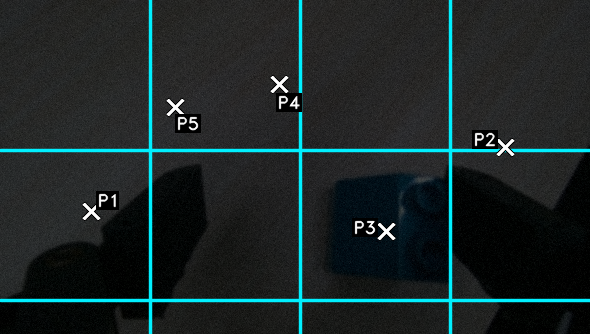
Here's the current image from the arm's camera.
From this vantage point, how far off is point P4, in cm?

13.5 cm

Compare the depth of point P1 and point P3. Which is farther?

point P1

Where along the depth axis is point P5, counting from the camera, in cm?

12.8 cm

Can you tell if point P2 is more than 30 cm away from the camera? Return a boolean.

false

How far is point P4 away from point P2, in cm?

10.4 cm

